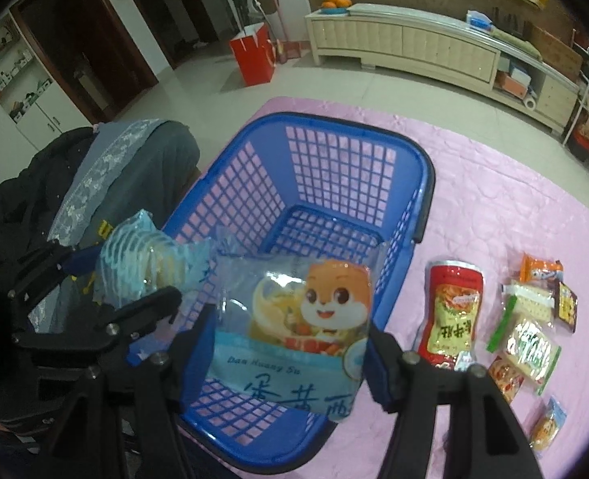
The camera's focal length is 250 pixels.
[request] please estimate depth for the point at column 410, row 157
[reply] 0.182 m.
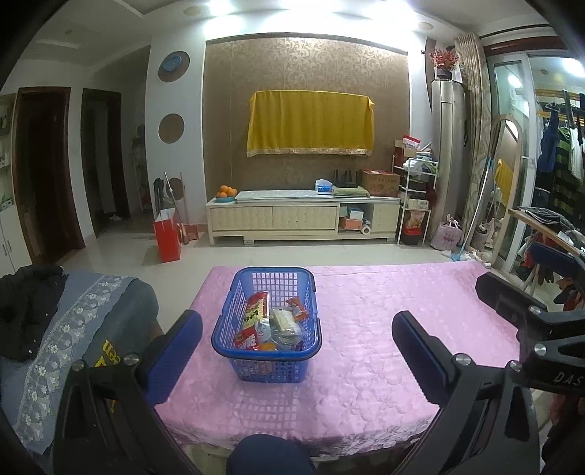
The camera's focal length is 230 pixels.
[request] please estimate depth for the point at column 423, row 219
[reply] 1.879 m.
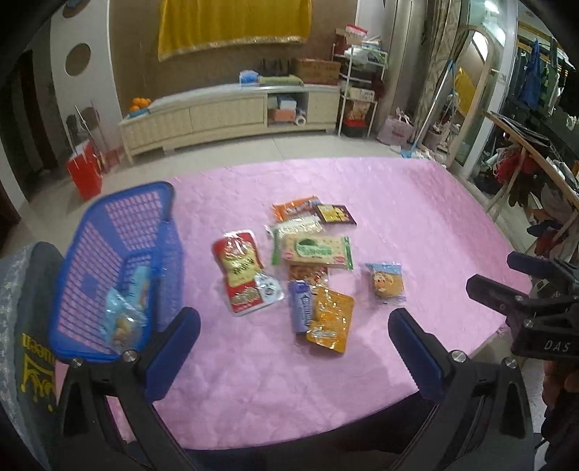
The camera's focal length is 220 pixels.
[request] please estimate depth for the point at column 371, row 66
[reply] 1.219 m.
